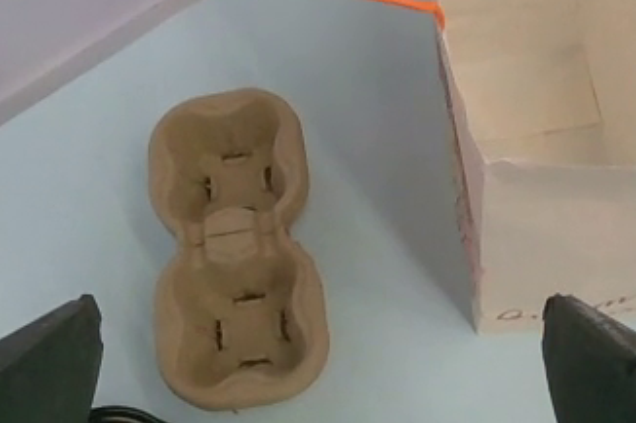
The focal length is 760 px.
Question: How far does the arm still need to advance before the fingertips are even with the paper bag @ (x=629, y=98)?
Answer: Approx. 279mm.

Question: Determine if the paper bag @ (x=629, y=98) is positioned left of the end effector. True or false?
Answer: False.

